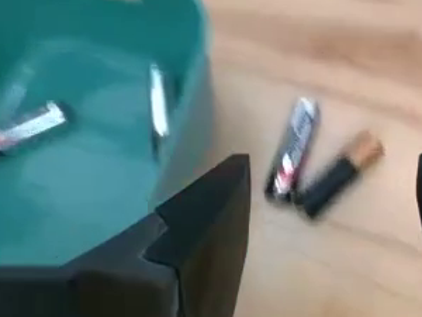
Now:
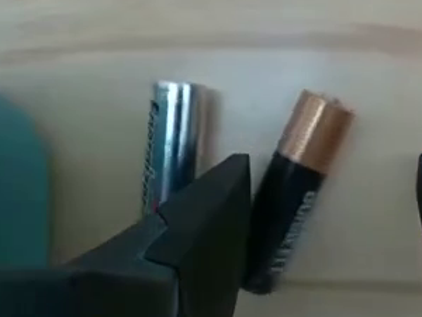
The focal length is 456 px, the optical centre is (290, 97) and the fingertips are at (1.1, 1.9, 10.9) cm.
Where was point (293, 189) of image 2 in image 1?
[343, 175]
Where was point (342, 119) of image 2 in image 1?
[379, 145]
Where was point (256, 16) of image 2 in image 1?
[349, 87]
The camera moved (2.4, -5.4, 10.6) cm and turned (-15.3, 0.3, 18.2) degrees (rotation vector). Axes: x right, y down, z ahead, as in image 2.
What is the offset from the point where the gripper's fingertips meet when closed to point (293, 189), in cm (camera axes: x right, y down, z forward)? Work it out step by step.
Same point in image 1: (343, 175)
Lens distortion: small
Corrected for the turn = (343, 175) rotated by (15.3, -0.3, -18.2) degrees = (343, 34)
Shift in y = 34 - 189 = -155 px
Pixels from centre = 34 - 97 = -63 px
Depth = (focal length * move down - pixels from centre * move ahead) / shift = (456 * (-5.4) - (-63) * 10.6) / (-155) = (-2462.4 - (-667.8)) / (-155) = -1794.6 / (-155) = 11.6 cm
Right of the camera = (x - centre x) * depth / focal length = (293 - 290) * 11.6 / 456 = 0.1 cm
Down from the camera = (y - centre y) * depth / focal length = (189 - 97) * 11.6 / 456 = 2.3 cm
Offset = (right, down, depth) - fingertips = (0.1, 2.3, 11.6) - (1.1, 1.9, 10.9) = (-1.0, 0.4, 0.7) cm
Is that point where the fingertips would close? yes
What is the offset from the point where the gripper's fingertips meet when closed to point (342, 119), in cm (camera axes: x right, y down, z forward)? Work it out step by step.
Same point in image 1: (379, 145)
Lens distortion: small
Corrected for the turn = (379, 145) rotated by (15.3, -0.3, -18.2) degrees = (369, -6)
Shift in y = -6 - 119 = -125 px
Pixels from centre = -6 - 97 = -103 px
Depth = (focal length * move down - pixels from centre * move ahead) / shift = (456 * (-5.4) - (-103) * 10.6) / (-125) = (-2462.4 - (-1091.8)) / (-125) = -1370.6 / (-125) = 11.0 cm
Right of the camera = (x - centre x) * depth / focal length = (342 - 290) * 11.0 / 456 = 1.3 cm
Down from the camera = (y - centre y) * depth / focal length = (119 - 97) * 11.0 / 456 = 0.5 cm
Offset = (right, down, depth) - fingertips = (1.3, 0.5, 11.0) - (1.1, 1.9, 10.9) = (0.2, -1.4, 0.1) cm
Is that point where the fingertips would close? maybe
